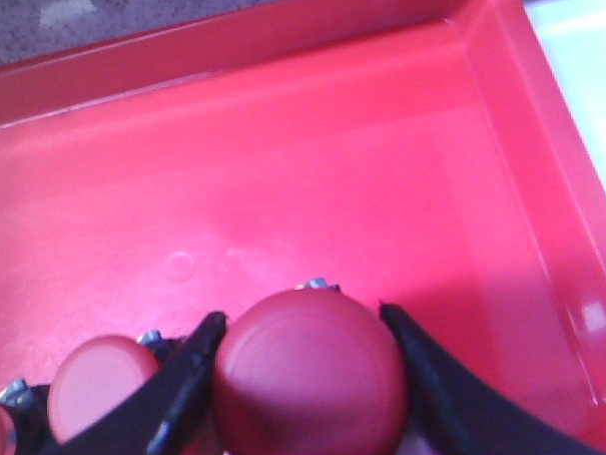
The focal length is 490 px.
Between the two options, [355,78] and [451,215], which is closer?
[451,215]

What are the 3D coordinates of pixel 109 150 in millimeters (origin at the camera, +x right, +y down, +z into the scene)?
(-110, -44, 281)

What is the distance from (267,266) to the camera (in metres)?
0.250

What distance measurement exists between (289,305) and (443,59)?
0.219 meters

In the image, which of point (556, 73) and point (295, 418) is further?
point (556, 73)

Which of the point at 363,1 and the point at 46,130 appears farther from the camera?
the point at 46,130

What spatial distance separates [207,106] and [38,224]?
11.4 cm

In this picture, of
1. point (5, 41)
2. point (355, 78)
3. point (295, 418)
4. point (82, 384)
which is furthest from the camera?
point (355, 78)

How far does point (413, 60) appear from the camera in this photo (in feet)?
0.888

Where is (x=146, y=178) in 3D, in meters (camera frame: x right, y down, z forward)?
(-0.087, -0.027, 0.273)

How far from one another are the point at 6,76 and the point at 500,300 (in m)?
0.274

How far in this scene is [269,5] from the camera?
244mm

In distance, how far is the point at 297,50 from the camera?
275 millimetres

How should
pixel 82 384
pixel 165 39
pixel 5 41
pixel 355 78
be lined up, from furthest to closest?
pixel 355 78
pixel 165 39
pixel 5 41
pixel 82 384

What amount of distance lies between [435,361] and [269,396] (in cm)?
3.0

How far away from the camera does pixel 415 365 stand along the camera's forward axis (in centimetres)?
8.8

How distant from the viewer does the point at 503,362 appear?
0.732 feet

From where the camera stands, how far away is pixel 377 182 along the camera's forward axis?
256 mm

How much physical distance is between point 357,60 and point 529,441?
0.243 m

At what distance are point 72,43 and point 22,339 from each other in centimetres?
15.0

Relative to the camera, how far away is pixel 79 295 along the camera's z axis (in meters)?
0.259

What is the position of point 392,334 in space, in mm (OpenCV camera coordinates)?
(18, 21, 99)

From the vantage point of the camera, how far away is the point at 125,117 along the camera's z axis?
0.284 m
